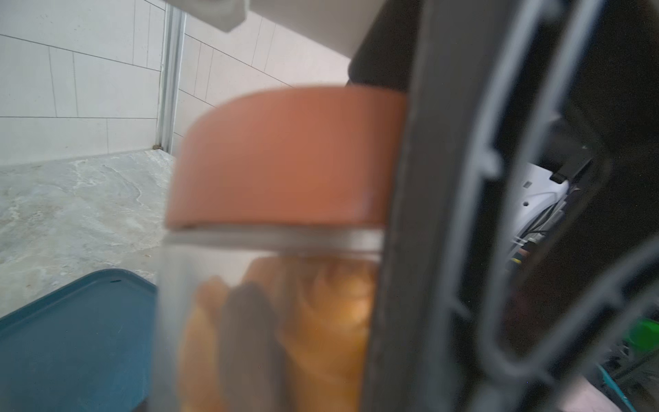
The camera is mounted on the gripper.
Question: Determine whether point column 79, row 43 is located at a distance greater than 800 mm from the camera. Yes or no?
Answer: no

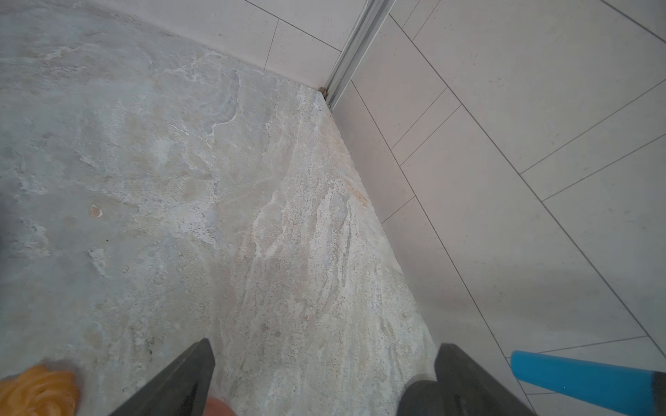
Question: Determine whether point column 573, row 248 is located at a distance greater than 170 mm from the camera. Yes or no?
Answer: yes

